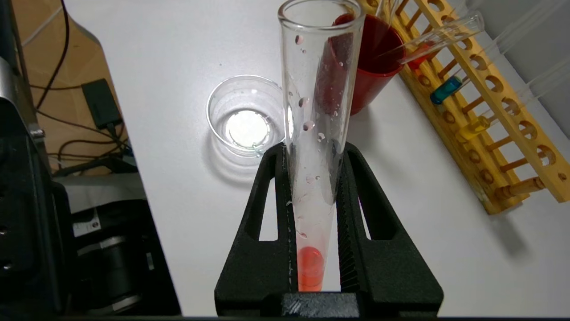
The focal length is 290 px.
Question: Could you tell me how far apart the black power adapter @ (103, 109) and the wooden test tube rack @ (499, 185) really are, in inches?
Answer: 48.7in

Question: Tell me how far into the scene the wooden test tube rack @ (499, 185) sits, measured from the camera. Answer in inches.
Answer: 14.0in

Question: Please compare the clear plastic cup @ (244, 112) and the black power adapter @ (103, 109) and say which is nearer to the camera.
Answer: the clear plastic cup

